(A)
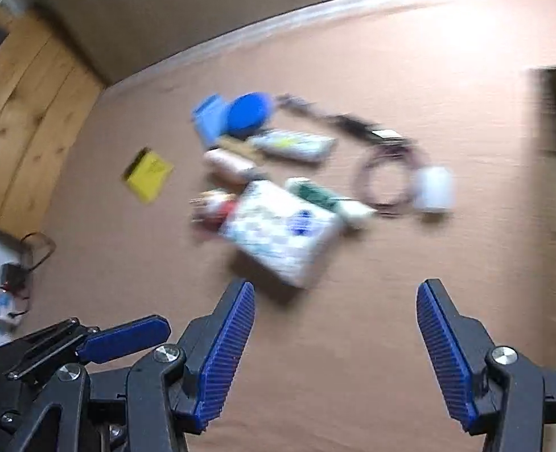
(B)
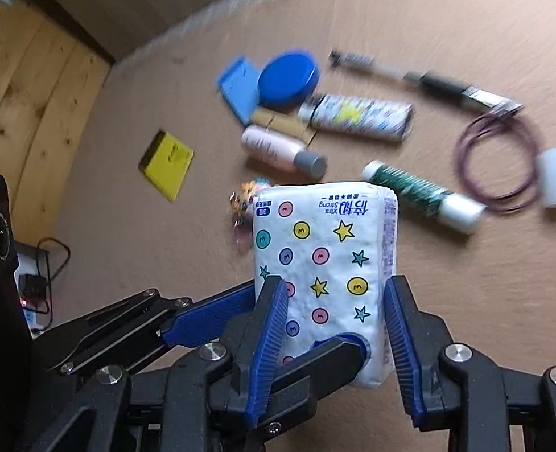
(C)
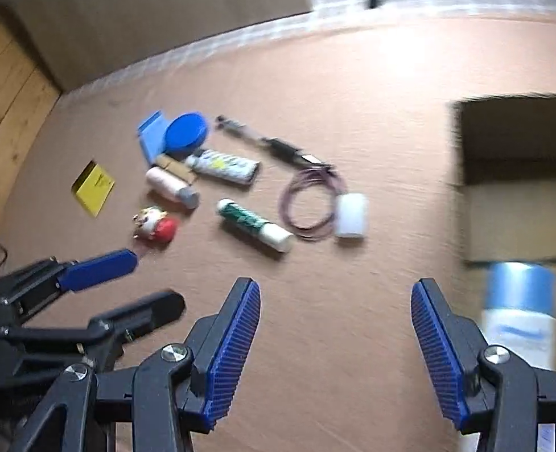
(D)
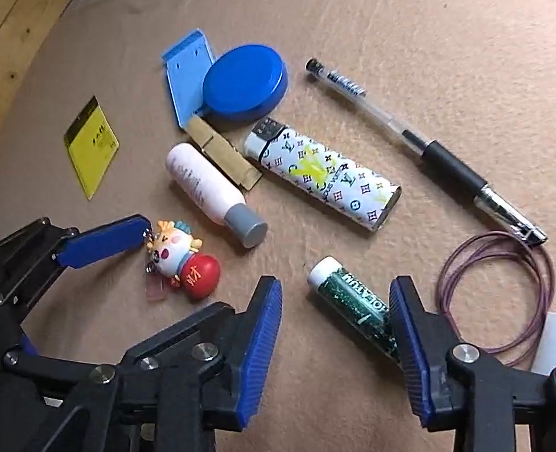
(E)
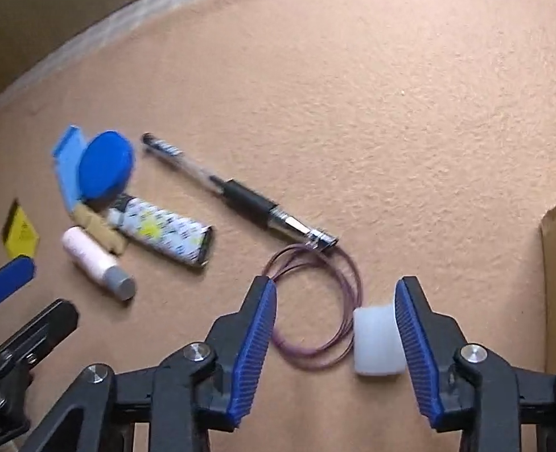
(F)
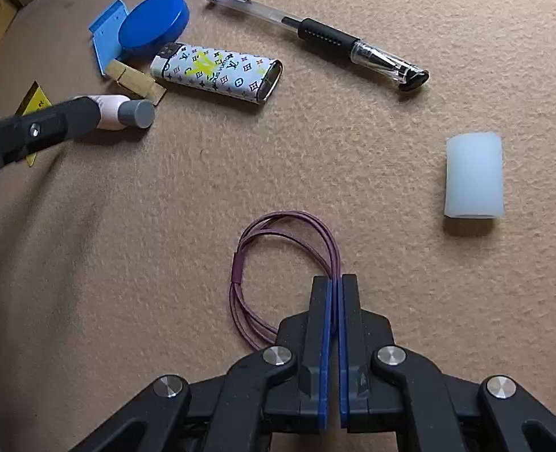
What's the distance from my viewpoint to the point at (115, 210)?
Roughly 18.1 cm from the viewpoint.

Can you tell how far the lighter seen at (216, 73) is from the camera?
About 15.6 cm.

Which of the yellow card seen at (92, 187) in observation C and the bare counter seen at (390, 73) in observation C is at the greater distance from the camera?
Looks like the yellow card.

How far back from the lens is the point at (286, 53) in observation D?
Close to 19.4 cm.

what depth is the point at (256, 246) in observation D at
The depth is 17.5 cm.

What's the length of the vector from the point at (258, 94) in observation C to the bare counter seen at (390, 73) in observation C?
13.8 cm

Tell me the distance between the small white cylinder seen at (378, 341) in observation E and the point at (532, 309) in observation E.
It comes to 6.9 cm.

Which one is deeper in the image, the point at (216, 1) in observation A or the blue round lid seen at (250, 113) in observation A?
the point at (216, 1) in observation A

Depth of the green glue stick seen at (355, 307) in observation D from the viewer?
The green glue stick seen at (355, 307) in observation D sits about 13.4 cm away.

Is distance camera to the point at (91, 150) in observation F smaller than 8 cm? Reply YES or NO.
NO

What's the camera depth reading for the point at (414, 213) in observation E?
14.8 cm.

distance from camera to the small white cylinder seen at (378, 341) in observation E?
The camera is 13.4 cm from the small white cylinder seen at (378, 341) in observation E.

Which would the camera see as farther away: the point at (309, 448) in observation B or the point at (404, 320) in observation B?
The point at (309, 448) in observation B is further.

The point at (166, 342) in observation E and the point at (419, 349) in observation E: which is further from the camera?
The more distant is the point at (166, 342) in observation E.

